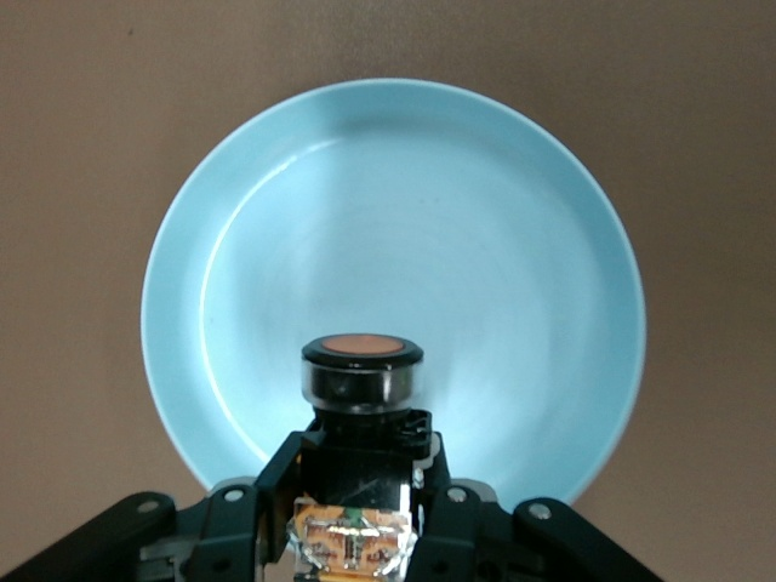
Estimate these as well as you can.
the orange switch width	3.0 cm
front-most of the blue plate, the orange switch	The orange switch
